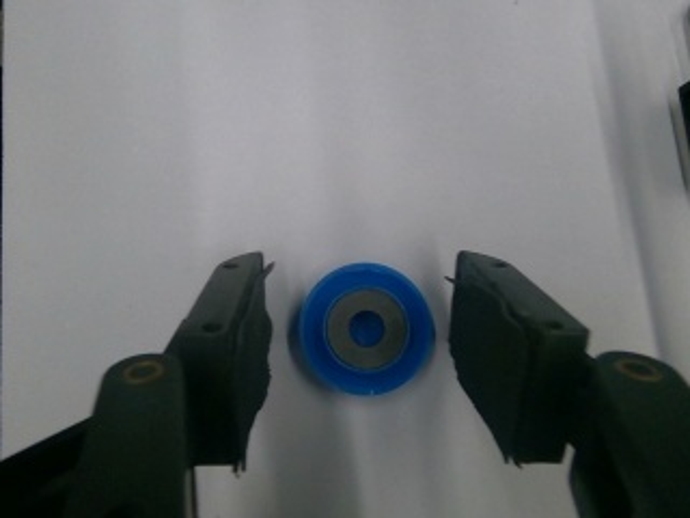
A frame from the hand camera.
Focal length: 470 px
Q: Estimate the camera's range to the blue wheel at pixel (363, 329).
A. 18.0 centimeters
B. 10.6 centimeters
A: B
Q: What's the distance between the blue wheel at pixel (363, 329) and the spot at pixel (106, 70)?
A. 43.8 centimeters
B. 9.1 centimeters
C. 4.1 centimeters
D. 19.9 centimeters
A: B
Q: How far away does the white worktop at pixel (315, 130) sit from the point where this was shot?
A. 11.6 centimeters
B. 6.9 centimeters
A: A
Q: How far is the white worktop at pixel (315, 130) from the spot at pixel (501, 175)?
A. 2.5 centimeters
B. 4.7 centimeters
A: B
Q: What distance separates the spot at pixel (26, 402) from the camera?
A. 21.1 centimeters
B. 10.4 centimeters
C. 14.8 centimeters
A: B
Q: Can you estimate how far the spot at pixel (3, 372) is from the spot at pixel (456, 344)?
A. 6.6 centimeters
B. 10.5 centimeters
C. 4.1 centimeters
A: B
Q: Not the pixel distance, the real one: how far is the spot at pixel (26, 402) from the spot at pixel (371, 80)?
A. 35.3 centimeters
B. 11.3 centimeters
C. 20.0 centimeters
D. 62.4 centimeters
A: B
